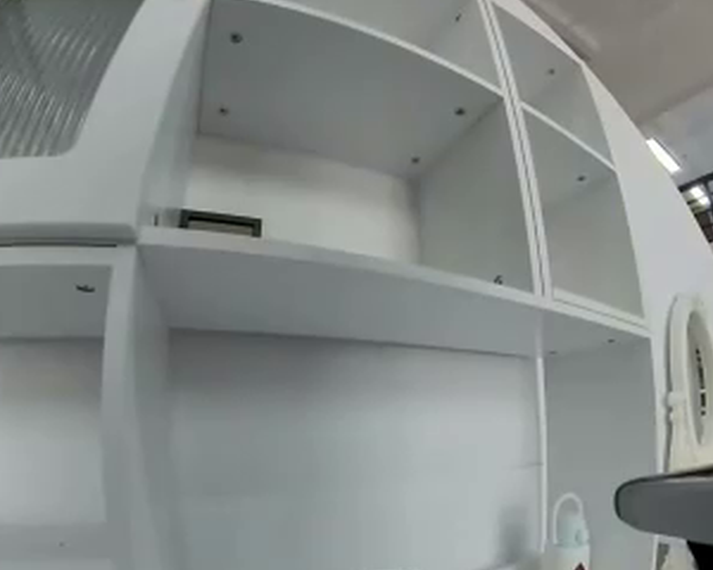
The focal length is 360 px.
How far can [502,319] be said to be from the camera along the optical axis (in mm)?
437

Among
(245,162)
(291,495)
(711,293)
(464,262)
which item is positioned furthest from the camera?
(711,293)

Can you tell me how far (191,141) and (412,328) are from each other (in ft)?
1.33

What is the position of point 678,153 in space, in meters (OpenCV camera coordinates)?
(4.112, -2.096, 3.898)

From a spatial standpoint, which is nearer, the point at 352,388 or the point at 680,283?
the point at 352,388

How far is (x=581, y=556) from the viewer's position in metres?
0.41

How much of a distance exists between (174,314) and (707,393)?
73.48 inches

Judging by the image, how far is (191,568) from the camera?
356 millimetres

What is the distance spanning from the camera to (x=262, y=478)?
1.440 ft

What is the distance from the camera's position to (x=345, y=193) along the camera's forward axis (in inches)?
24.85

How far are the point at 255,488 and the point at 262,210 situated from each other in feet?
1.34

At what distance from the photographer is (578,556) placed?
0.41 metres

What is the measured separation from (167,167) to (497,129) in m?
0.42

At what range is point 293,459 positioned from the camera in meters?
0.46

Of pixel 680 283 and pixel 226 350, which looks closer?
pixel 226 350

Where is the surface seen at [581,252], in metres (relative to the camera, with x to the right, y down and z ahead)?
(0.423, -0.083, 0.635)

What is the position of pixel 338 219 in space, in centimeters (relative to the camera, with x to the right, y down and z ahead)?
(-2.9, -10.7, 60.8)

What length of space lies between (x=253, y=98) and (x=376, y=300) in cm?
35.8

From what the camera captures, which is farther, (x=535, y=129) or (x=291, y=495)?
(x=535, y=129)

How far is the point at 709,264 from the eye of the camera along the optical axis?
1507 millimetres

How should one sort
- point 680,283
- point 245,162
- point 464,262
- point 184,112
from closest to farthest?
point 184,112 < point 464,262 < point 245,162 < point 680,283

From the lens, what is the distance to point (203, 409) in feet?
1.46

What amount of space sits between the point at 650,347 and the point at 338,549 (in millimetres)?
605
